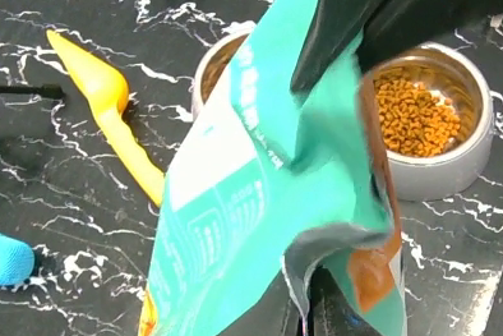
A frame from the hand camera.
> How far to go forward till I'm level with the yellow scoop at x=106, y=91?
0.333 meters more.
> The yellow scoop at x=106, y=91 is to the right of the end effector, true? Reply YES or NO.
NO.
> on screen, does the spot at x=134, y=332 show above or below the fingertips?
The spot at x=134, y=332 appears below the fingertips in the shot.
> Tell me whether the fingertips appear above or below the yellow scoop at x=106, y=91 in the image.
In the image, the fingertips are below the yellow scoop at x=106, y=91.
